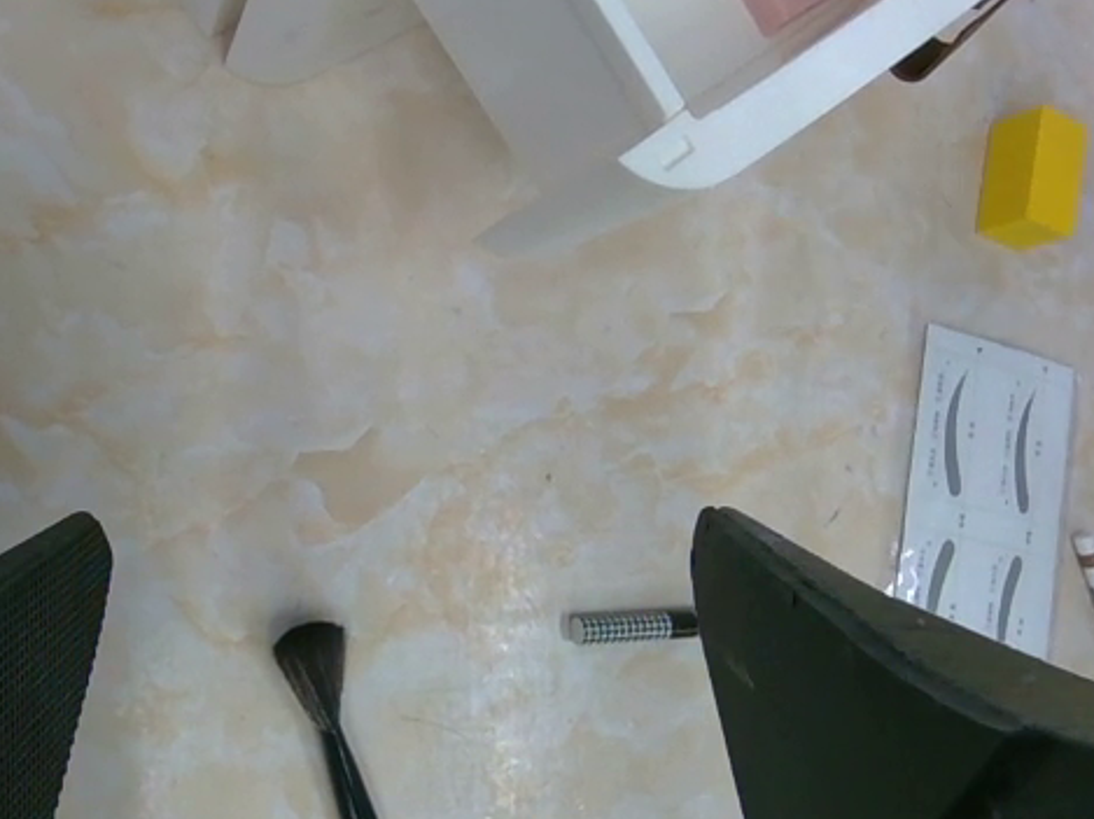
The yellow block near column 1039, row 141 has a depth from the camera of 0.403 m.
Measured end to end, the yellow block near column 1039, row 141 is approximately 0.057 m.
